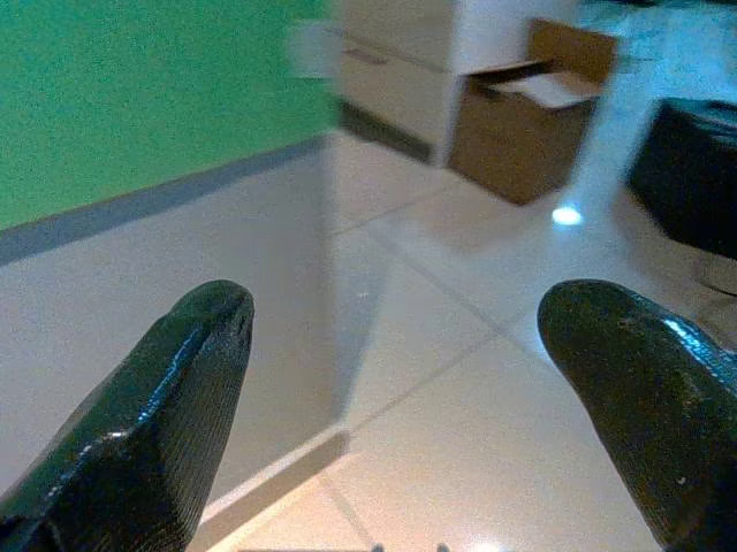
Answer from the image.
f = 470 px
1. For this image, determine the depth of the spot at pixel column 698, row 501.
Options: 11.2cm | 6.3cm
6.3cm
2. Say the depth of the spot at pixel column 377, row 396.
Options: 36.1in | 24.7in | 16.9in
36.1in
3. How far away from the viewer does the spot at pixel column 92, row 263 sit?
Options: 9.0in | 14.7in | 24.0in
14.7in
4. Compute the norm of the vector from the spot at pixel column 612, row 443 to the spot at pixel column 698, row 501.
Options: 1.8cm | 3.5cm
1.8cm
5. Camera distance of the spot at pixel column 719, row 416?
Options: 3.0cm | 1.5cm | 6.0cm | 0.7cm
6.0cm
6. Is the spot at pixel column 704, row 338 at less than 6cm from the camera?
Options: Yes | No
No
